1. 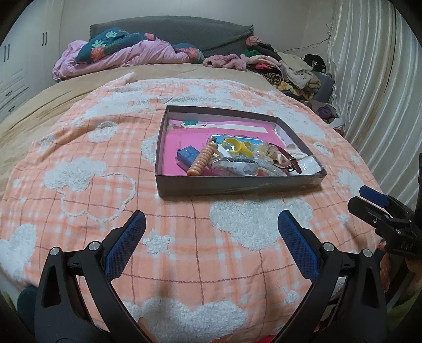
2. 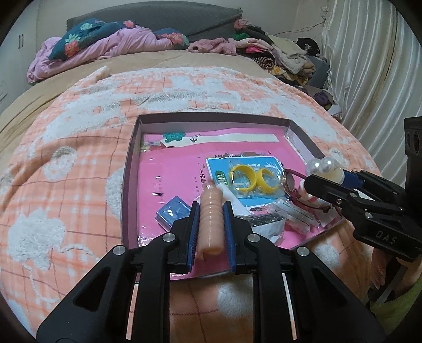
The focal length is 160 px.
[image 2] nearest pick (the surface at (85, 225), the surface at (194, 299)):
the surface at (194, 299)
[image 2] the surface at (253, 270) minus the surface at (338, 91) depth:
-115.9cm
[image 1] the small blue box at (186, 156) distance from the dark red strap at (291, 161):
17.6cm
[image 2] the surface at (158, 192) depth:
18.2cm
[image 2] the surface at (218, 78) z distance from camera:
54.8cm
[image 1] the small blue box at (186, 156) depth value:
24.4cm
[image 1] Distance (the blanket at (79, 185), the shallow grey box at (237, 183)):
24.2cm
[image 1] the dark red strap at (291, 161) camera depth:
25.3cm
